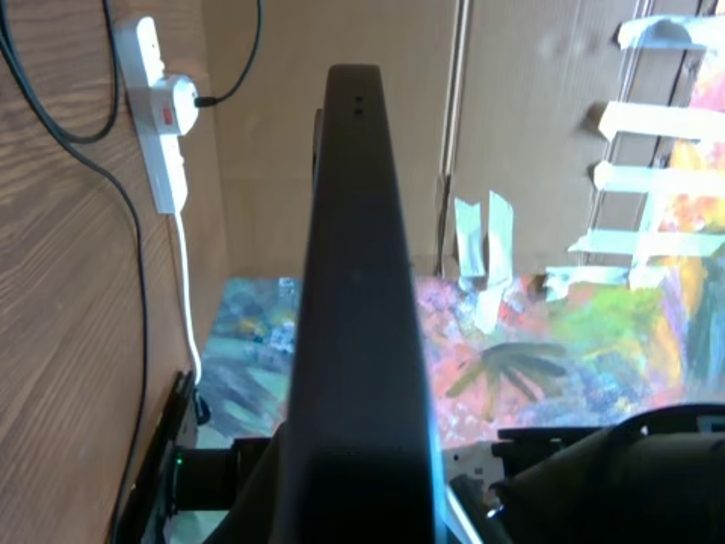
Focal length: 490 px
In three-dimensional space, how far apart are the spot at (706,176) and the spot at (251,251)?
92.3 cm.
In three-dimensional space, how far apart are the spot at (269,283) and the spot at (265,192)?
20.8 cm.
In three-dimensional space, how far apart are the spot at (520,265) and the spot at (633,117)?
34.6 cm.
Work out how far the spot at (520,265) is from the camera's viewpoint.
109.1 cm.
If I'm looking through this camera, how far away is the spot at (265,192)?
94.9 cm.
